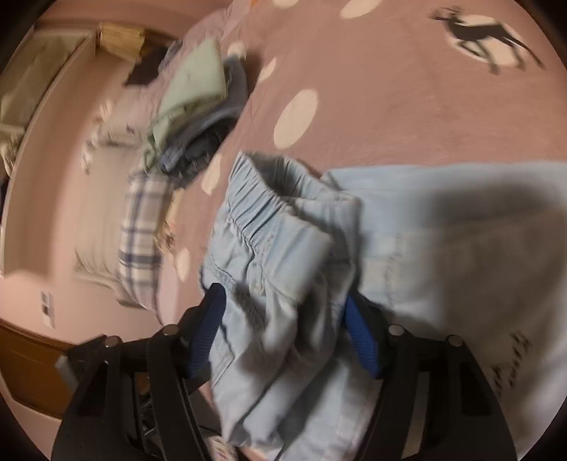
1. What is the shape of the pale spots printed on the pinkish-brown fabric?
Round to oval.
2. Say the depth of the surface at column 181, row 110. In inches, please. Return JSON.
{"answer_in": 10.2}
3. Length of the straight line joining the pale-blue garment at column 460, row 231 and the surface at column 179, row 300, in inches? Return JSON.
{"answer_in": 17.8}
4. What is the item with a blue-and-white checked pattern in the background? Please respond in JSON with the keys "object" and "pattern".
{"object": "cloth item", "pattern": "checked"}
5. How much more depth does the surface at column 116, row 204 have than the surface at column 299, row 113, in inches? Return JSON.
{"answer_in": 22.9}
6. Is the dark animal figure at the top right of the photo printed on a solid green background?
No, it is printed on a pinkish-brown fabric with a pale spot behind it.
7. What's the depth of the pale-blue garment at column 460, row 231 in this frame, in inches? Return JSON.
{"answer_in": 2.8}
